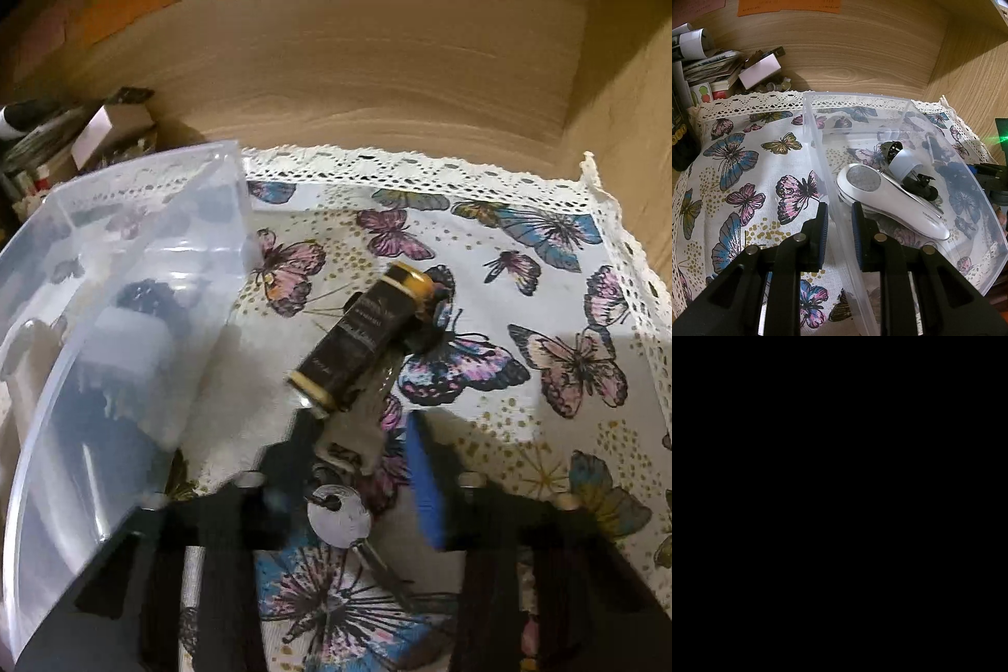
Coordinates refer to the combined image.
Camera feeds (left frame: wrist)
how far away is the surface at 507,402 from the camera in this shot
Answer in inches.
4.8 in
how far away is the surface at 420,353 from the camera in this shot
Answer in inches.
5.5 in
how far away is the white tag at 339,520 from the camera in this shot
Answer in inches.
3.8 in
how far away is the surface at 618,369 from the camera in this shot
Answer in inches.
4.8 in
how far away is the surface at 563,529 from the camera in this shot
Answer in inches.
1.8 in
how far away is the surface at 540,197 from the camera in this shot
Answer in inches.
7.6 in
